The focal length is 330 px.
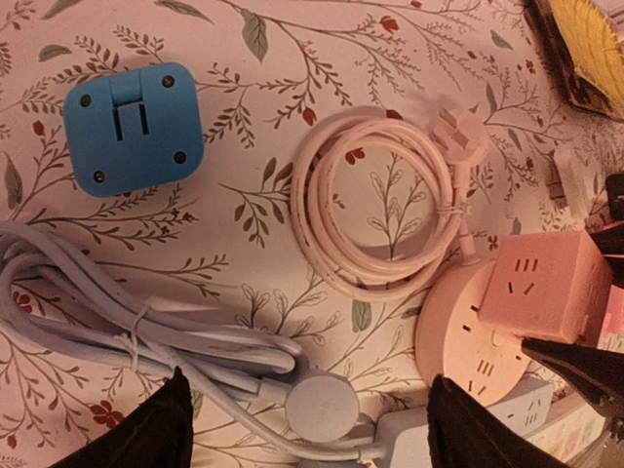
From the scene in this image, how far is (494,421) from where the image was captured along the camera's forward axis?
2.49 inches

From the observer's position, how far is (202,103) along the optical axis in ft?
0.535

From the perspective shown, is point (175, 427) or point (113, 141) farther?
point (113, 141)

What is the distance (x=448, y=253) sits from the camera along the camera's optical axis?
0.204 meters

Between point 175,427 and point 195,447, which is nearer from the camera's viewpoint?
point 175,427

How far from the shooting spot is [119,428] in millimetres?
60

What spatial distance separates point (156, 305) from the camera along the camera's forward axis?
15.4 cm

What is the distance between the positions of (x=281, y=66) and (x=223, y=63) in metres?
0.033

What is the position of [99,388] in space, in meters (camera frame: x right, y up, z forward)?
(-0.113, -0.086, 0.141)

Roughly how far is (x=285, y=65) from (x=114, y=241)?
0.443 ft

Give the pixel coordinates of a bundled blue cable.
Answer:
(117, 331)

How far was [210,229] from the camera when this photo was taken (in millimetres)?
163

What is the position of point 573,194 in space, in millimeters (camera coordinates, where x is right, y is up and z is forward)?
(231, 31, 226)

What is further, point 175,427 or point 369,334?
point 369,334

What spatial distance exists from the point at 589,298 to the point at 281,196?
0.180m

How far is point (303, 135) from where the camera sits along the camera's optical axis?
0.590ft

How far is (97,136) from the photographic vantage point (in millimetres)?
125

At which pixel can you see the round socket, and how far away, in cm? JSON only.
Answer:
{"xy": [462, 347], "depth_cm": 17.4}

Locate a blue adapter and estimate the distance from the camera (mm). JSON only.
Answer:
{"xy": [134, 126], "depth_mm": 130}

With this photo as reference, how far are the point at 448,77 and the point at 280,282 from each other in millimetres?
190
